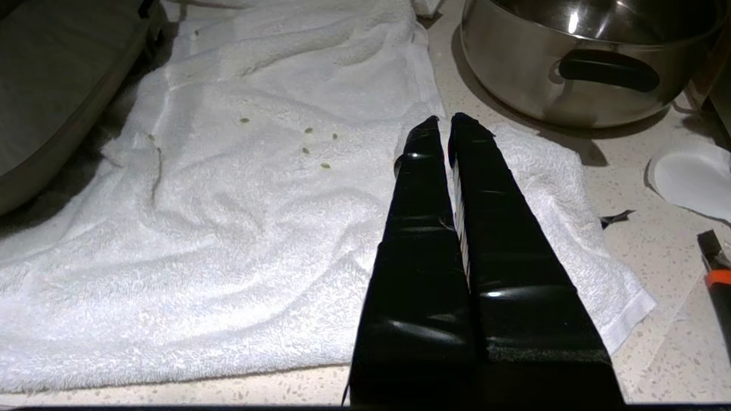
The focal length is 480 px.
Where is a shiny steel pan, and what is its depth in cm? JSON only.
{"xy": [592, 22], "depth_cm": 57.6}
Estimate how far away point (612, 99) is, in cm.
43.9
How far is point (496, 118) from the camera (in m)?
0.497
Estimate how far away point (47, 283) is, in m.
0.334
